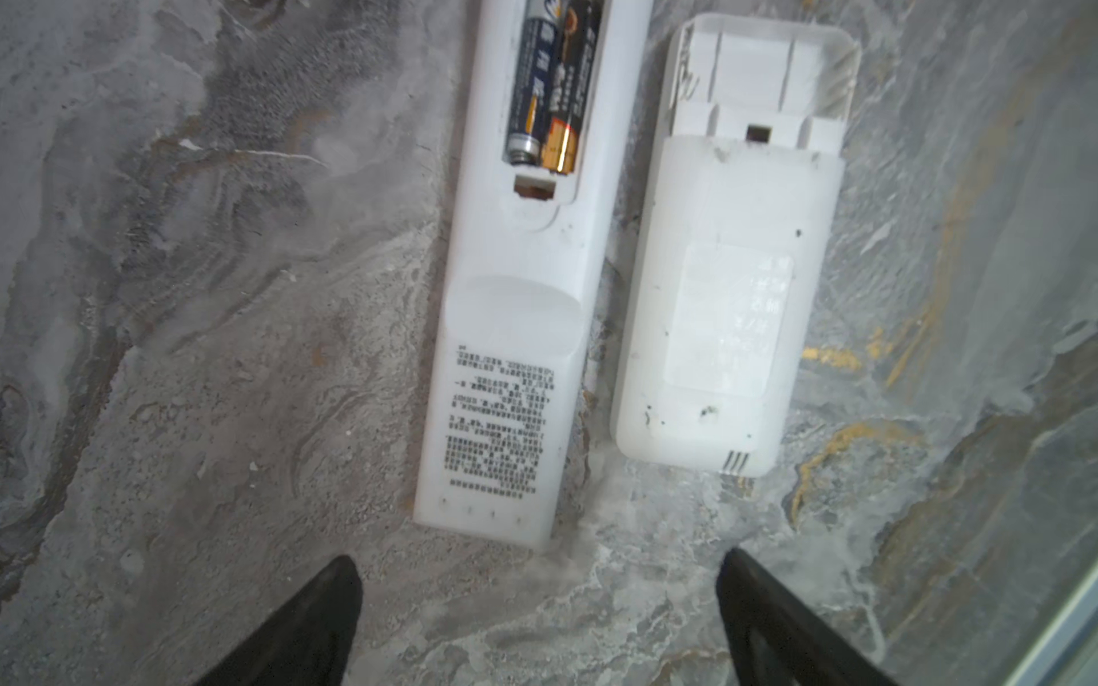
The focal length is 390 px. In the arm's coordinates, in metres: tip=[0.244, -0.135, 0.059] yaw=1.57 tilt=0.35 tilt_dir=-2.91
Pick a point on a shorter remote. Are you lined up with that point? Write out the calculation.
Shorter remote: pixel (731, 267)
Spot straight below the gripper: (542, 504)
Offset right in the image ≈ 0.056 m
Offset up in the image ≈ 0.072 m
Image right, in the arm's axes = (cos(yaw), sin(yaw)) = (cos(1.57), sin(1.57)) = (0.001, 1.000)
Image up, in the arm's axes = (-sin(yaw), cos(yaw)) = (-1.000, 0.001)
Move = offset right · image right + offset up · image up = 0.056 · (0.001, 1.000) + 0.072 · (-1.000, 0.001) = (-0.072, 0.056) m
Target = tip + move = (0.244, -0.135) + (-0.072, 0.056) = (0.172, -0.079) m
Length of the move = √((-0.072)² + 0.056²) = 0.091 m
Lined up (within 0.02 m)? 0.091 ≥ 0.02, so no
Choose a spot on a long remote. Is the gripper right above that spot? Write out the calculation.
Long remote: pixel (511, 298)
Spot straight below the gripper: (542, 504)
Offset right in the image ≈ -0.009 m
Offset up in the image ≈ 0.063 m
Image right, in the arm's axes = (cos(yaw), sin(yaw)) = (cos(1.57), sin(1.57)) = (0.001, 1.000)
Image up, in the arm's axes = (-sin(yaw), cos(yaw)) = (-1.000, 0.001)
Move = offset right · image right + offset up · image up = -0.009 · (0.001, 1.000) + 0.063 · (-1.000, 0.001) = (-0.063, -0.009) m
Target = tip + move = (0.244, -0.135) + (-0.063, -0.009) = (0.181, -0.144) m
Length of the move = √((-0.063)² + (-0.009)²) = 0.064 m
Lined up (within 0.02 m)? 0.064 ≥ 0.02, so no
